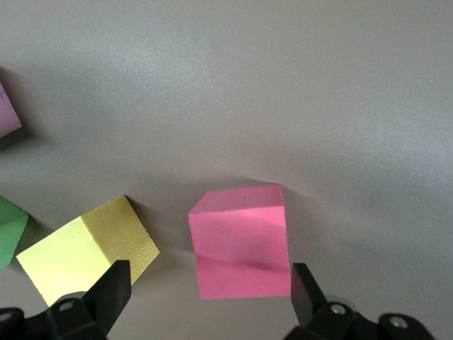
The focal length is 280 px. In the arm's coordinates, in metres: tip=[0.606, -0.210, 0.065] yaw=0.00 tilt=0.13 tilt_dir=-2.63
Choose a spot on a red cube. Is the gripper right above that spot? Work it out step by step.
Red cube: at (241, 240)
Spot straight below the gripper: (214, 267)
Offset right in the picture ≈ 0.017 m
Offset up in the picture ≈ 0.019 m
Picture right, in the arm's axes = (cos(yaw), sin(yaw)) = (cos(0.00), sin(0.00)) = (1.000, 0.000)
Picture up, in the arm's axes = (-sin(yaw), cos(yaw)) = (0.000, 1.000)
Move = offset right × picture right + offset up × picture up = 0.017 × (1.000, 0.000) + 0.019 × (0.000, 1.000) = (0.017, 0.019) m
New position = tip + move = (0.606, -0.210) + (0.017, 0.019) = (0.623, -0.191) m
Length of the move = √(0.017² + 0.019²) = 0.025 m
Lined up (within 0.02 m)? 0.025 ≥ 0.02, so no
